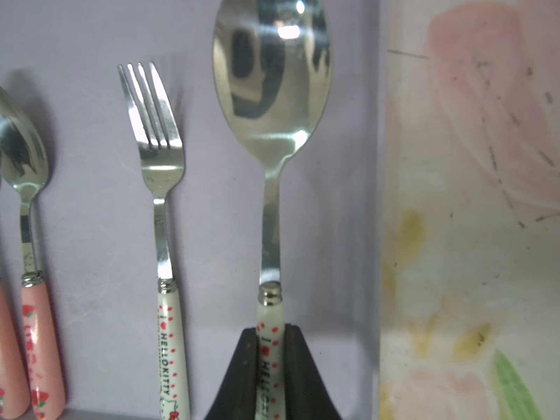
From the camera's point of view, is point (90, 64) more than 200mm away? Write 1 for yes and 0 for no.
0
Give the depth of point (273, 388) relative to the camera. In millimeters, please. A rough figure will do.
86mm
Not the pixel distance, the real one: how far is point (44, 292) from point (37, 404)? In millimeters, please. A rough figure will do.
62mm
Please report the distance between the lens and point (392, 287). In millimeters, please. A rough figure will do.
118mm
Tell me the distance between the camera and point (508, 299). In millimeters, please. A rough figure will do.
115mm
